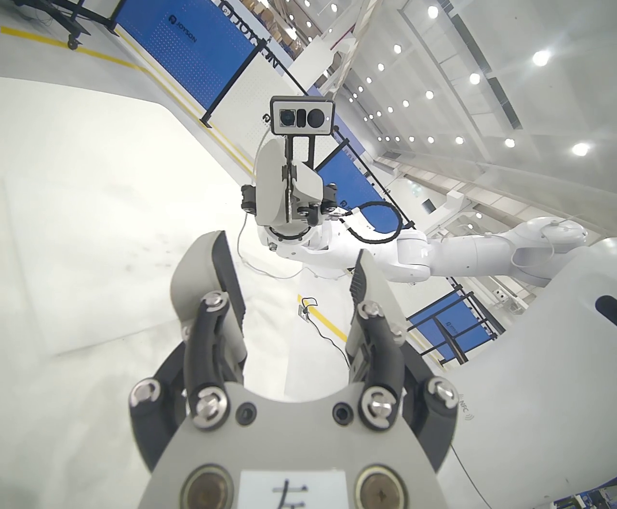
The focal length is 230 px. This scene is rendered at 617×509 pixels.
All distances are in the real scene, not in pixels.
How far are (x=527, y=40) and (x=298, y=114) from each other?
4890mm

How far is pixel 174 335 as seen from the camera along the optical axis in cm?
26.4

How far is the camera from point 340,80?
5709 mm

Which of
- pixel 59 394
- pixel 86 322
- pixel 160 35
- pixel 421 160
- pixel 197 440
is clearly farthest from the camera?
pixel 421 160

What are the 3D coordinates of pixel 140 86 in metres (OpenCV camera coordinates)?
(-1.521, -1.607, 2.069)

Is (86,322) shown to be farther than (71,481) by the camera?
Yes

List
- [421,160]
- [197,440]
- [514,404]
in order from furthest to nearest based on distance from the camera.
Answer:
[421,160] > [514,404] > [197,440]

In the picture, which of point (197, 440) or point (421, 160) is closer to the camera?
point (197, 440)

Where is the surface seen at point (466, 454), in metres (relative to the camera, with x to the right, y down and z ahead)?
(0.229, 0.275, 0.291)

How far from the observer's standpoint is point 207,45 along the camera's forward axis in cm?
237.8

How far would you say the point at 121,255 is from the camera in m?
0.27

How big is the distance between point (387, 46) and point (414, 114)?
1.72 m

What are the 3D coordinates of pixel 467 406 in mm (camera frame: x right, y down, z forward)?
(247, 223, 322)

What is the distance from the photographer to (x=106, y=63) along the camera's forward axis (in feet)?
5.91

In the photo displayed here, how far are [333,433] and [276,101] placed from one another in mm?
257

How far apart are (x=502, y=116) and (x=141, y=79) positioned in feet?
18.55

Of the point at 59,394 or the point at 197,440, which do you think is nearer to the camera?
the point at 197,440

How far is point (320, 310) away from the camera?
7.402 feet

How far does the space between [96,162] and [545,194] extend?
6572 mm

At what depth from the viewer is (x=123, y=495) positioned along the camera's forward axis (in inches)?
6.00

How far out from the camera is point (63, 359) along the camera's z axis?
173 mm

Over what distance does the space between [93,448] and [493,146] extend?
658.7 centimetres

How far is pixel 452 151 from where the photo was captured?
5.64 m
